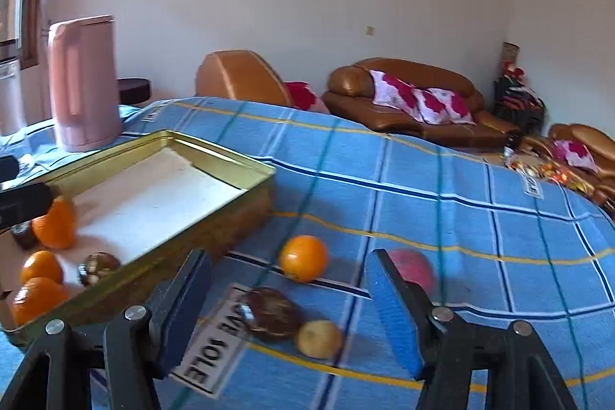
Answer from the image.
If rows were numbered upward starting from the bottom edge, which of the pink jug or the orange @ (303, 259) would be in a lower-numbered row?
The orange
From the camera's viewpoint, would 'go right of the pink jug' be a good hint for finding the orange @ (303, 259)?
Yes
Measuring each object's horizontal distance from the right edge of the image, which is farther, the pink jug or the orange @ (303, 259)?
The pink jug
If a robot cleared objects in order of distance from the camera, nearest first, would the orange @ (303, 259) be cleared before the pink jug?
Yes
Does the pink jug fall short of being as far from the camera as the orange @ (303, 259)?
No
